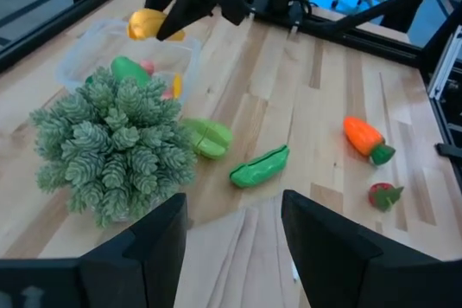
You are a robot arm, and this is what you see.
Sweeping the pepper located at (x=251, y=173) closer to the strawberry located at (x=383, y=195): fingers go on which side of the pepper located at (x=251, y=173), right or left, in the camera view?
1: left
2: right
1: left
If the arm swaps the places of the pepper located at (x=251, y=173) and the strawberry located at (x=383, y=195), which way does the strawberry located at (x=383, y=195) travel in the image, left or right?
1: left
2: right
1: left
